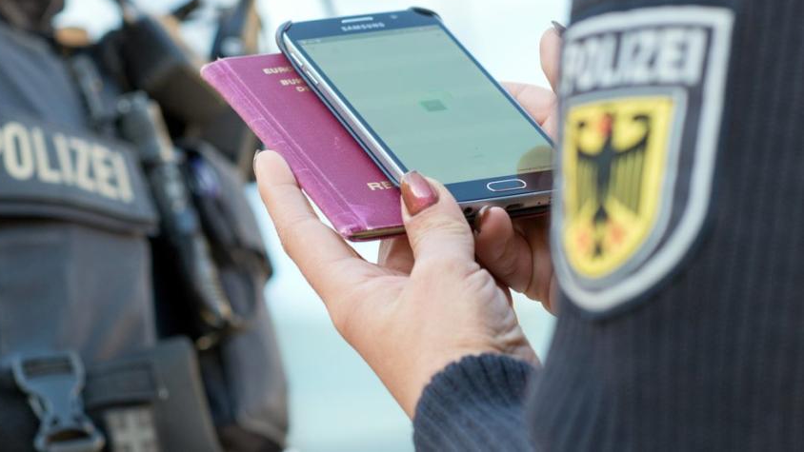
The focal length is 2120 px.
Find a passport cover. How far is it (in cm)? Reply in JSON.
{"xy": [310, 143], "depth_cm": 90.0}
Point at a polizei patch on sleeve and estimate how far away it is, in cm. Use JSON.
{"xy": [636, 147], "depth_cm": 70.0}
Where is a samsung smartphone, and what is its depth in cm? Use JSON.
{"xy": [424, 106], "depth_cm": 93.8}
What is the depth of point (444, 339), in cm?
81.0
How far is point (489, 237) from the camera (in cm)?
88.7
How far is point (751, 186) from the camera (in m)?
0.684
